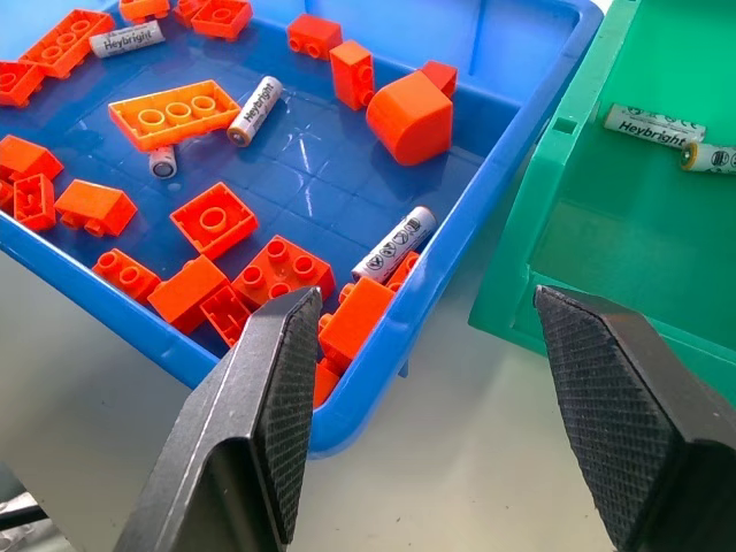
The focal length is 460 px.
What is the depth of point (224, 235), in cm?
21.7
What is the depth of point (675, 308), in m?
0.20
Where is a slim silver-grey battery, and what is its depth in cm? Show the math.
Position in the image: (648, 125)
Endpoints: (608, 115), (703, 140)
Apparent span = sqrt((703 - 608)^2 + (140 - 115)^2) = 98 px
Real span: about 4.9 cm
Distance from the camera = focal length * real span / apparent span = 460 * 4.9 / 98 = 23.0 cm
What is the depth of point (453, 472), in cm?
16.9
